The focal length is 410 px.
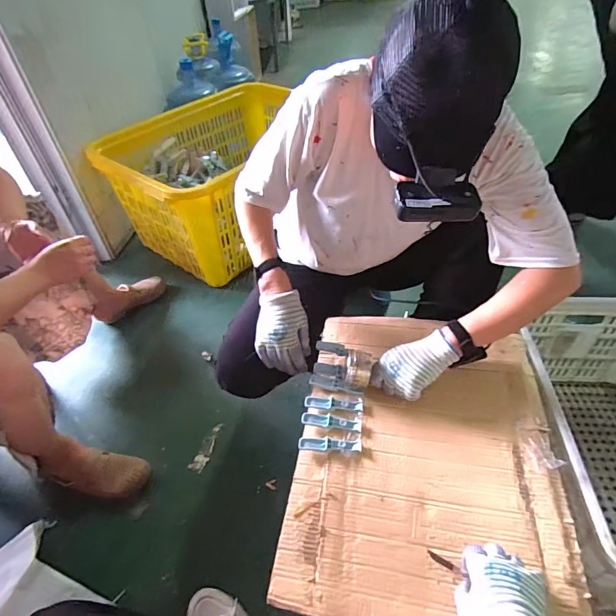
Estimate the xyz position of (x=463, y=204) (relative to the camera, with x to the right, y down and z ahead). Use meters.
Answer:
(0.193, -0.128, 0.505)

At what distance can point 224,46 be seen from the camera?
1961 millimetres

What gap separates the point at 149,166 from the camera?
1.506 meters

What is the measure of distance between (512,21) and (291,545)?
27.51 inches

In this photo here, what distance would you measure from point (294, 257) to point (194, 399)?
52.8cm

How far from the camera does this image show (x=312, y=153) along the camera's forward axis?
27.65 inches

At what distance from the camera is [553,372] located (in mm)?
1032

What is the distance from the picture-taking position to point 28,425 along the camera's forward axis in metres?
0.754

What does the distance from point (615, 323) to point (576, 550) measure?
1.940 ft

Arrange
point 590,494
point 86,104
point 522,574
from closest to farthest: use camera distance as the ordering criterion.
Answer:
1. point 522,574
2. point 590,494
3. point 86,104

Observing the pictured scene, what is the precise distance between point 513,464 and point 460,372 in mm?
181

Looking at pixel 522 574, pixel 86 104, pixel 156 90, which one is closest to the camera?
pixel 522 574

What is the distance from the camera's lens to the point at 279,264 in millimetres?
796

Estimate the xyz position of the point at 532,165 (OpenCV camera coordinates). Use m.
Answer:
(0.365, -0.231, 0.664)

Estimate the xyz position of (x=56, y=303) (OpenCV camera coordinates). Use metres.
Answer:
(-0.641, -0.012, 1.040)

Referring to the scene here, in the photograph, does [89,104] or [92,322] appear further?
[89,104]

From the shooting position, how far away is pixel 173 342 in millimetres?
1249

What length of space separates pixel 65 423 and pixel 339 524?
72.6 cm

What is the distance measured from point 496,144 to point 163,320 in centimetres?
101.3

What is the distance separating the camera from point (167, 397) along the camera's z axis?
3.785 feet

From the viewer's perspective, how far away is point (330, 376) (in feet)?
2.485

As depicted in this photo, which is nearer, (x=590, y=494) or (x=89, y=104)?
(x=590, y=494)

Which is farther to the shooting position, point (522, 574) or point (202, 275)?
point (202, 275)
